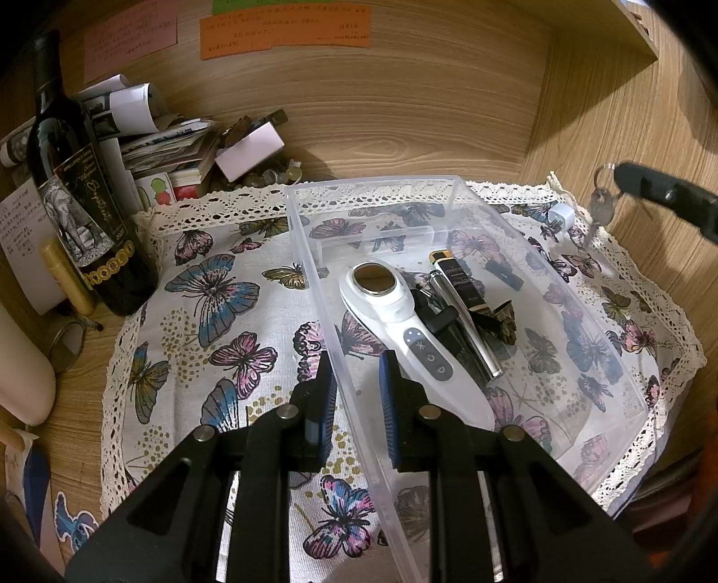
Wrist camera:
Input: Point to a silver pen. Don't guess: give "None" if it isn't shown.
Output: <467, 328>
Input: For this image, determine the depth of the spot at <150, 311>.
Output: 19.7 centimeters
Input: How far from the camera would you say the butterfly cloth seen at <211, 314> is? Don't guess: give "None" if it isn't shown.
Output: 20.0 centimeters
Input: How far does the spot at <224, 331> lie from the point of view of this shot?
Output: 19.0 centimeters
